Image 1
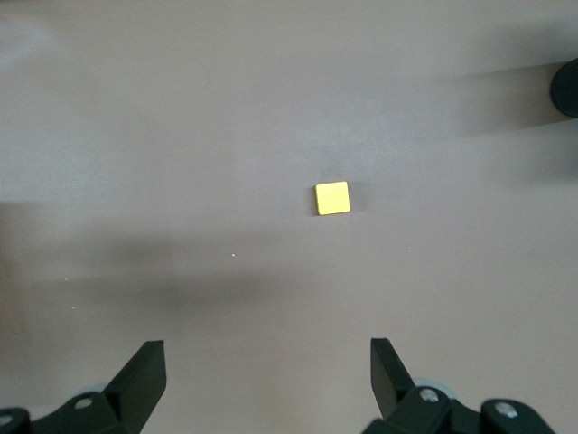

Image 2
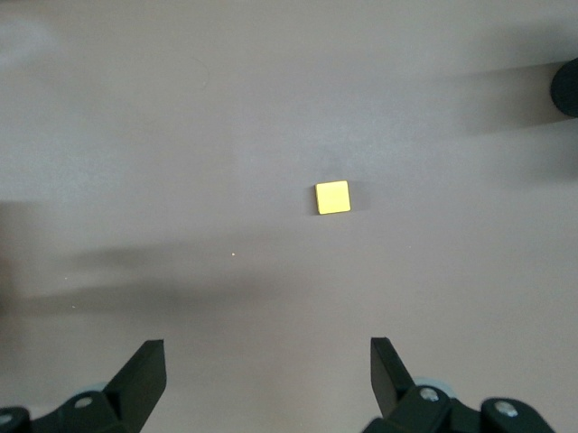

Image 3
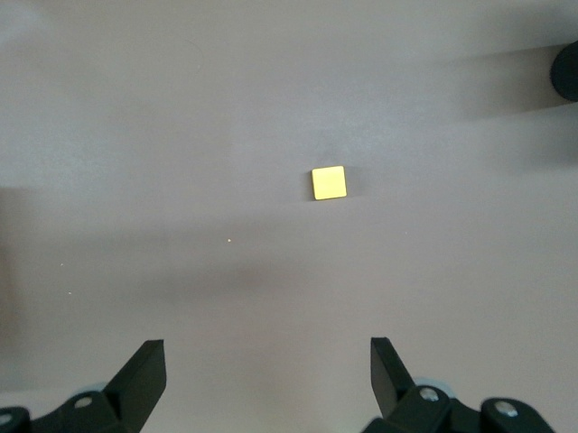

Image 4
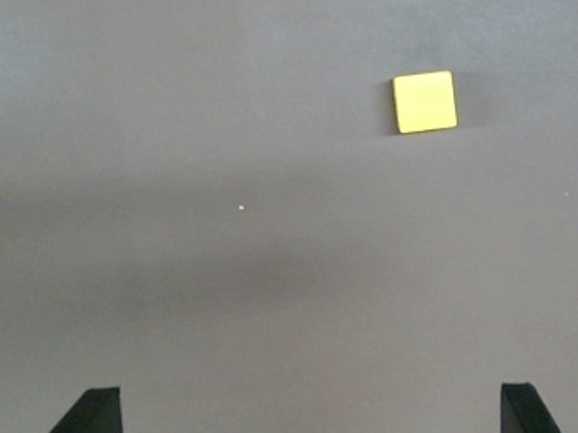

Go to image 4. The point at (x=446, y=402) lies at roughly 0.645 meters from the camera.
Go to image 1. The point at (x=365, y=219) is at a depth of 0.611 meters.
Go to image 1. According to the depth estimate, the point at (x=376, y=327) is 0.628 meters from the camera.
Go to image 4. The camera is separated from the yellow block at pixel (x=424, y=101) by 0.554 meters.
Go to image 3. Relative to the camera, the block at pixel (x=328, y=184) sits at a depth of 0.570 meters.
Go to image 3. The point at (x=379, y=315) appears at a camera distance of 0.631 meters.
